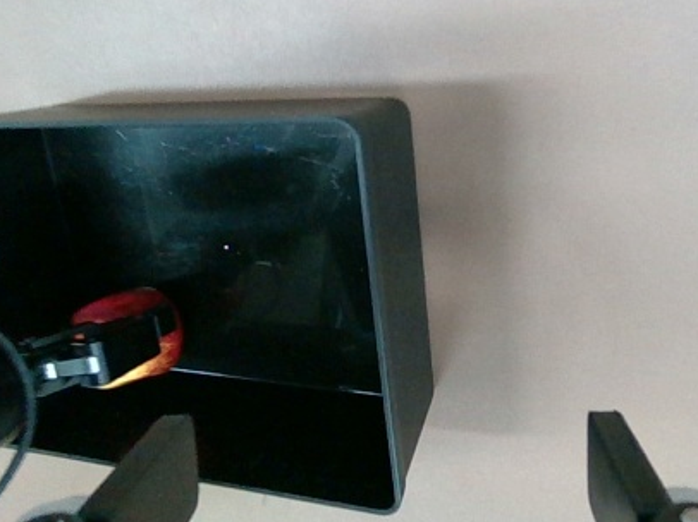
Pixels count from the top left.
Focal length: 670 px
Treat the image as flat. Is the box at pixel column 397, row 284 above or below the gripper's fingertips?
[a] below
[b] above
b
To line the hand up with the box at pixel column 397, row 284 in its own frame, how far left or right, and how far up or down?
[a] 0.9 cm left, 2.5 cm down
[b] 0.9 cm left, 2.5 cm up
a
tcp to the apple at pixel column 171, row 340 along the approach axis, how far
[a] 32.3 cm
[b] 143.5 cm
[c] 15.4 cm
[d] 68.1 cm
a
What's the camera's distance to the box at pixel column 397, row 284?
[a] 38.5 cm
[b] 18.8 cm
a
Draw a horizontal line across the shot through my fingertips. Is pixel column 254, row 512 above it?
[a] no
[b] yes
a
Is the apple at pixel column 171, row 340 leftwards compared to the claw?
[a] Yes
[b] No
a
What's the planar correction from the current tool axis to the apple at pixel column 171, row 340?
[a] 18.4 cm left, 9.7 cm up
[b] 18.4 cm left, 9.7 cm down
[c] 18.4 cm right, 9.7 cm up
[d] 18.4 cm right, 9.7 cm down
b
